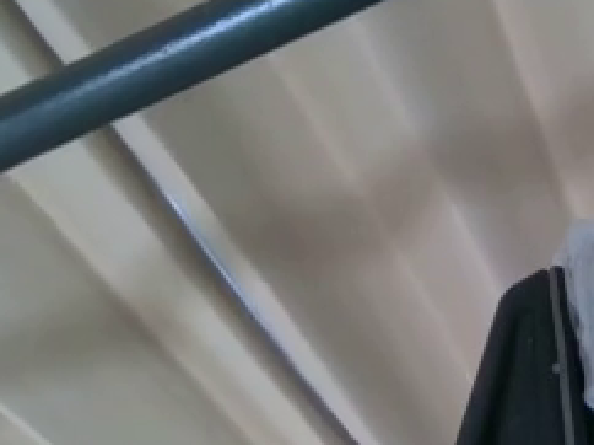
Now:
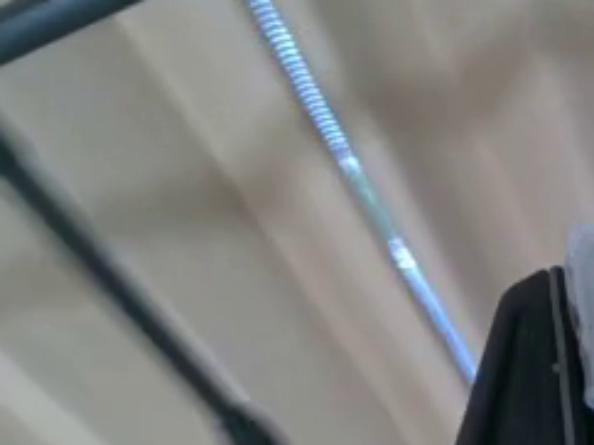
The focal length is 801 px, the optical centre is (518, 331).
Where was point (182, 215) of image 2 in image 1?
[68, 346]
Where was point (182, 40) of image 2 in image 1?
[50, 170]
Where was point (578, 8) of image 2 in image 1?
[497, 127]
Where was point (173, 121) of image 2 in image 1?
[50, 250]
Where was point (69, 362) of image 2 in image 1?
out of view
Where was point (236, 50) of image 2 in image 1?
[106, 184]
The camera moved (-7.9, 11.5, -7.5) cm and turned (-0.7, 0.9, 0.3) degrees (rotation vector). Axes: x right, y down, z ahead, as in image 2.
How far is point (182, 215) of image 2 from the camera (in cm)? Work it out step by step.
Match in image 1: (68, 346)
Lens distortion: small
Without the rotation = (68, 346) rotated by (0.7, -0.9, -0.3) degrees = (51, 339)
Shift in x = 51 - 182 = -131 px
Pixels from centre = 51 - 518 = -467 px
Depth = (focal length × move right - pixels from centre × move ahead) / shift = (801 × (-7.9) - (-467) × (-7.5)) / (-131) = (-6327.9 - 3502.5) / (-131) = -9830.4 / (-131) = 75.0 cm
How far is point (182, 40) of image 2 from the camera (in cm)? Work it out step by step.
Match in image 1: (50, 170)
Lens distortion: small
Without the rotation = (50, 170) rotated by (0.7, -0.9, -0.3) degrees = (31, 161)
Shift in x = 31 - 182 = -151 px
Pixels from centre = 31 - 518 = -487 px
Depth = (focal length × move right - pixels from centre × move ahead) / shift = (801 × (-7.9) - (-487) × (-7.5)) / (-151) = (-6327.9 - 3652.5) / (-151) = -9980.4 / (-151) = 66.1 cm
